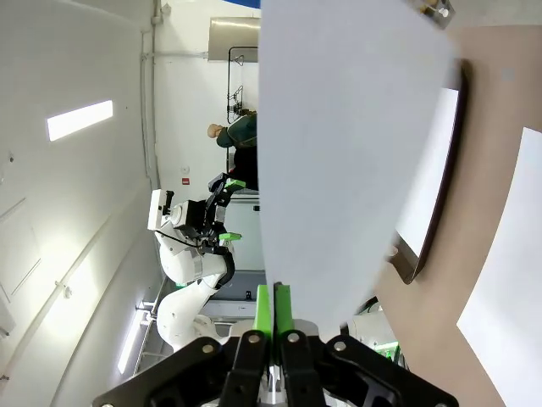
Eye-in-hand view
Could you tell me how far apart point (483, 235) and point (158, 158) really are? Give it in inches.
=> 181.7
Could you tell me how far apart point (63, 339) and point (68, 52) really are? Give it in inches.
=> 93.6
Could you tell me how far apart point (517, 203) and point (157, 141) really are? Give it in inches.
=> 181.1
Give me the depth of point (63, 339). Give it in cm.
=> 189.9
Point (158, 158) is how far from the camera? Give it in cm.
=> 440.7
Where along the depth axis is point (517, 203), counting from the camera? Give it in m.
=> 0.279
